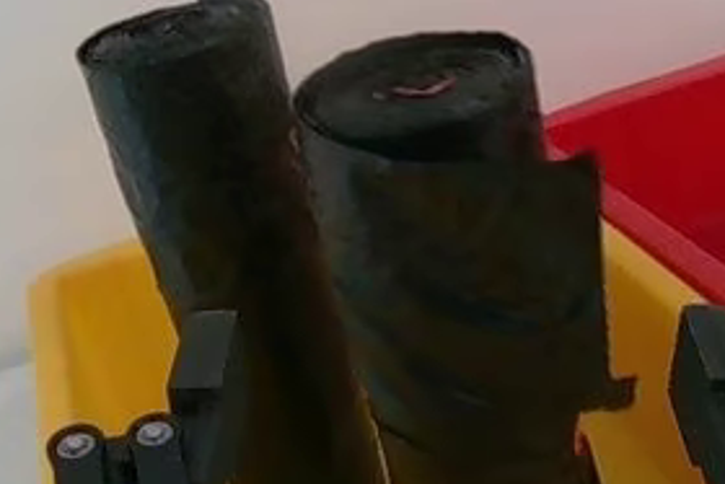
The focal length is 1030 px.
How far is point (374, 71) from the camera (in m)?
0.202
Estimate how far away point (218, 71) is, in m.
0.238
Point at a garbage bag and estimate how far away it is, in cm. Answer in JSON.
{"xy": [464, 301], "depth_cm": 18.0}
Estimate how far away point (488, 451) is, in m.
0.200
